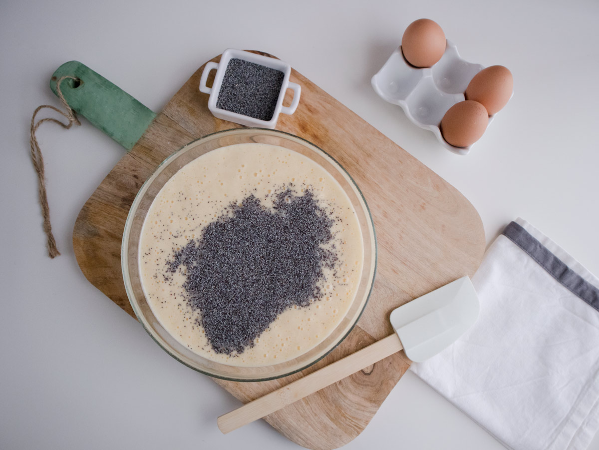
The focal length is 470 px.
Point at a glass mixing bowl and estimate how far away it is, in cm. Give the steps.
Position in the image: (139, 222)
Endpoints: (123, 270), (374, 234)
Size in pixels = sqrt((374 - 123)**2 + (270 - 234)**2) = 254 px
Physical size ~ 22.6 cm
Depth = focal length * physical size / size in pixels = 470 * 22.6 / 254 = 41.8 cm
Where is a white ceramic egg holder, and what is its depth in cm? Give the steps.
Position in the image: (426, 89)
Endpoints: (372, 77), (493, 115)
Size in pixels = sqrt((493 - 372)**2 + (115 - 77)**2) = 127 px
Physical size ~ 12.7 cm
Depth = focal length * physical size / size in pixels = 470 * 12.7 / 127 = 47.0 cm
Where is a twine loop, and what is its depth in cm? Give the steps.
Position in the image: (41, 159)
Endpoints: (48, 254), (60, 77)
Size in pixels = sqrt((60 - 48)**2 + (254 - 77)**2) = 177 px
Physical size ~ 17.5 cm
Depth = focal length * physical size / size in pixels = 470 * 17.5 / 177 = 46.5 cm
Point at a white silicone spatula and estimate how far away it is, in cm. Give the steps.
Position in the image: (410, 335)
Endpoints: (221, 429), (476, 297)
Size in pixels = sqrt((476 - 221)**2 + (429 - 297)**2) = 287 px
Physical size ~ 26.0 cm
Depth = focal length * physical size / size in pixels = 470 * 26.0 / 287 = 42.6 cm
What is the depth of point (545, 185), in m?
0.487
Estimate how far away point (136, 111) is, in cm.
44.0
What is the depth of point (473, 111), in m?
0.417
